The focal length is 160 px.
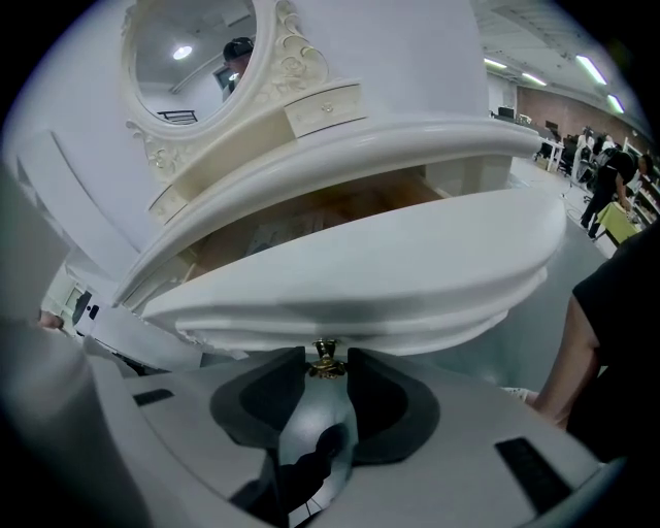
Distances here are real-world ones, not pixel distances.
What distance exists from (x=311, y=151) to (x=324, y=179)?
21mm

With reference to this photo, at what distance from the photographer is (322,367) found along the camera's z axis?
9.2 cm

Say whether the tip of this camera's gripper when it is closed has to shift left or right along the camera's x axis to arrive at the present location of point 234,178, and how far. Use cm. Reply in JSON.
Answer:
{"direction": "left", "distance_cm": 6.9}

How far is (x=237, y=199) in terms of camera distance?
4.31 inches

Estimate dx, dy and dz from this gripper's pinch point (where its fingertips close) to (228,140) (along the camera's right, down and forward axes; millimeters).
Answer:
(-233, -375, 167)

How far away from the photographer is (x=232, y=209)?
11.7 centimetres

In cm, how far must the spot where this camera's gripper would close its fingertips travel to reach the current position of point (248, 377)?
5.9

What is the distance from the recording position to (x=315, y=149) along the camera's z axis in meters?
0.087

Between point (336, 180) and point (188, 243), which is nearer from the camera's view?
point (336, 180)

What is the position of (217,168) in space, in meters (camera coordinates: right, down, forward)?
(-0.336, -0.318, 0.365)

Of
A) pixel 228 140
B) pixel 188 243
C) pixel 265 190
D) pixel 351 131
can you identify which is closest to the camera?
pixel 351 131

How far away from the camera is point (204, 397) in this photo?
37 mm

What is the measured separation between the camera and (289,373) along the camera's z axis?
0.250 feet

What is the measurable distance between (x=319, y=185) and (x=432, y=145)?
0.285 ft

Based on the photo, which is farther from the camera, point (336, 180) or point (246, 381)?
point (336, 180)

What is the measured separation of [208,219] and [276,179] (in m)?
0.080

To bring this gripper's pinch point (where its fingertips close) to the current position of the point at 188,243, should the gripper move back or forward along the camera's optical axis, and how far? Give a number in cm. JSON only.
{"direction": "forward", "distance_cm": 4.0}

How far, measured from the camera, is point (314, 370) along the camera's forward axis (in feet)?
0.298

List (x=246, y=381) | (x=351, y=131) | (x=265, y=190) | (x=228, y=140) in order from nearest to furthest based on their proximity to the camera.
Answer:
1. (x=246, y=381)
2. (x=351, y=131)
3. (x=265, y=190)
4. (x=228, y=140)

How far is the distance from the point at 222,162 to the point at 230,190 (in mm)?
424

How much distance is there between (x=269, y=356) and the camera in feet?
0.256

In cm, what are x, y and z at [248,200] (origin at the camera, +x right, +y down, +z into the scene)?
(-6.3, -5.8, 11.1)

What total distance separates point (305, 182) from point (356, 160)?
0.038 m

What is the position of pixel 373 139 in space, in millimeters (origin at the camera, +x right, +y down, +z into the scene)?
(30, -85, 79)

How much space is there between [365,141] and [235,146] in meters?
0.437

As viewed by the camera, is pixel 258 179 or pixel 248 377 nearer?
pixel 248 377

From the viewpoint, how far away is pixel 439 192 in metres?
0.115
